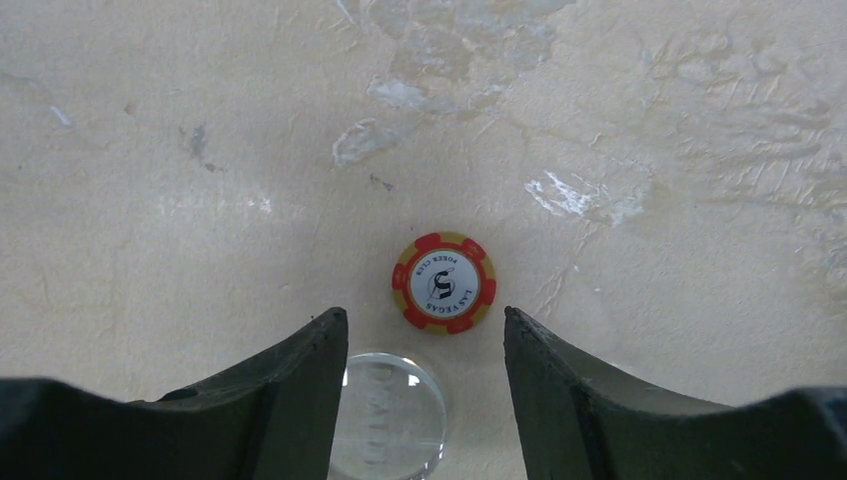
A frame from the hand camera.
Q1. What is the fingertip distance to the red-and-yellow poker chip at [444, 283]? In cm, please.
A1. 2.4 centimeters

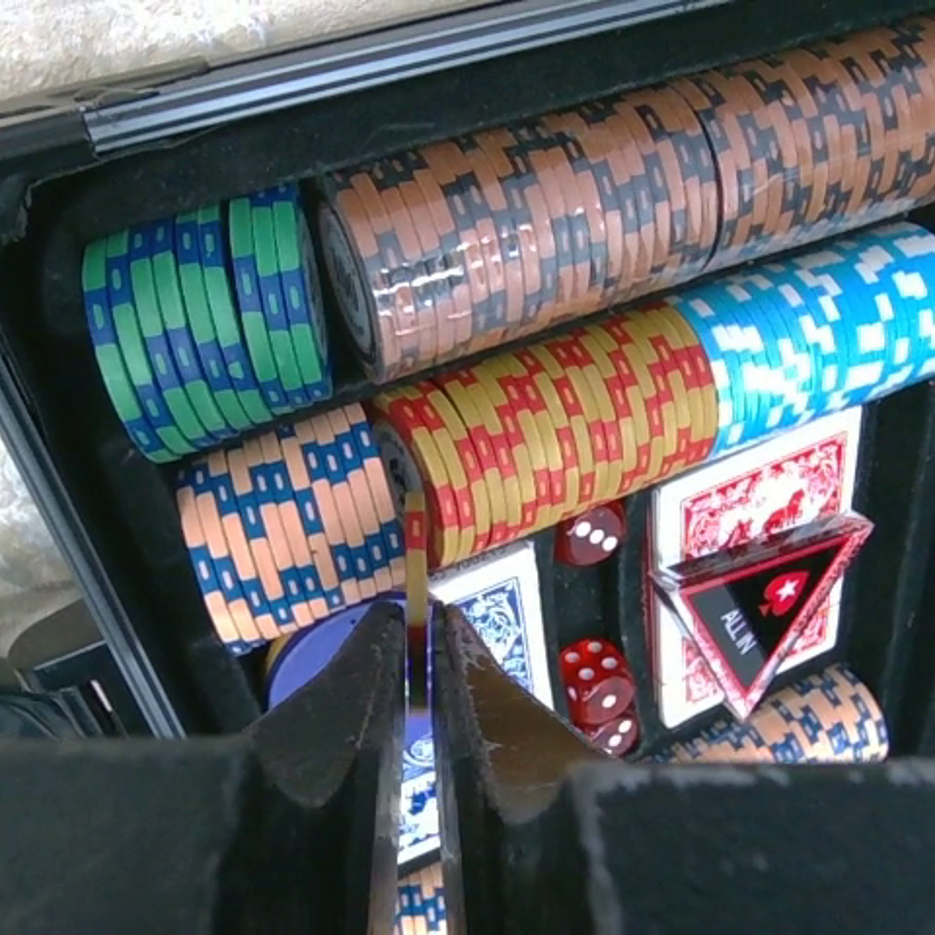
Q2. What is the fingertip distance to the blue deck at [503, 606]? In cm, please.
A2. 6.1 centimeters

